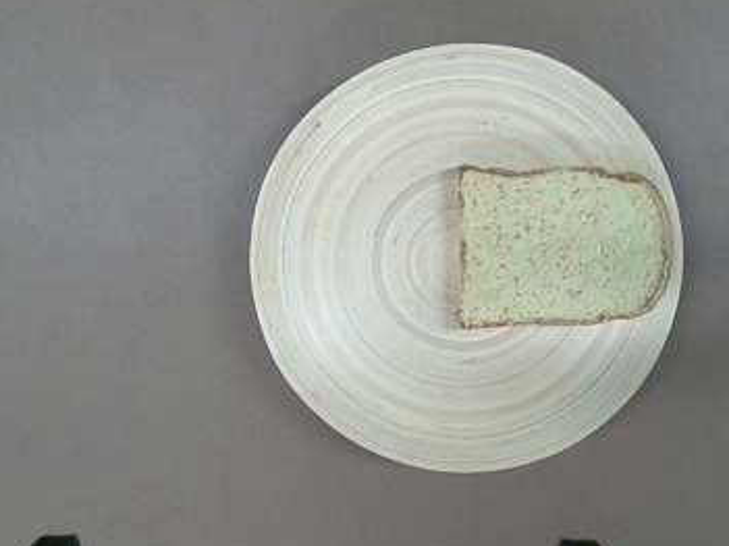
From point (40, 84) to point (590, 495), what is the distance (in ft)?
1.71

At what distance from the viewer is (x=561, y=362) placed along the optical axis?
57.8cm

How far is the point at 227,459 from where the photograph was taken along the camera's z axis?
24.58 inches

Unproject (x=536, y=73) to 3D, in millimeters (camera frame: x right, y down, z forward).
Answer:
(118, -136, 551)

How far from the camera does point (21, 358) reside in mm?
621

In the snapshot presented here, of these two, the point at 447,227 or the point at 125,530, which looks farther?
the point at 125,530

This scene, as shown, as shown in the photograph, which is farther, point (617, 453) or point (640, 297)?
point (617, 453)

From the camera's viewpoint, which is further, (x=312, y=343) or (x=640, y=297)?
(x=312, y=343)

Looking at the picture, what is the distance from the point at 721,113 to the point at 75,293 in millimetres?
501

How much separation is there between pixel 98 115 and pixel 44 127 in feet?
0.14

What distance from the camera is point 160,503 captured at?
2.061 ft

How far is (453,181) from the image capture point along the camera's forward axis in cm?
58.8

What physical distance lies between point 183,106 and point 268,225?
116 millimetres

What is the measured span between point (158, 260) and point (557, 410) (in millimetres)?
316

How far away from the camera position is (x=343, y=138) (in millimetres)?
570

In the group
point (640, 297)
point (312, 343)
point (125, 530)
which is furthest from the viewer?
point (125, 530)

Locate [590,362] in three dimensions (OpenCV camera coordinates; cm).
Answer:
(16.1, 6.4, 57.1)

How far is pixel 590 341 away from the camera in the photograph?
56.9 centimetres

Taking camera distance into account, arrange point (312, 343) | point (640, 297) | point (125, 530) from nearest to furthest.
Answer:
point (640, 297) < point (312, 343) < point (125, 530)

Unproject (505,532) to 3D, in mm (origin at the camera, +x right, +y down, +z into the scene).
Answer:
(110, 202, 622)

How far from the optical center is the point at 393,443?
1.919 feet

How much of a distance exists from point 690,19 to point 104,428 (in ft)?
1.75

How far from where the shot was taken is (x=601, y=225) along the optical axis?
55.2cm
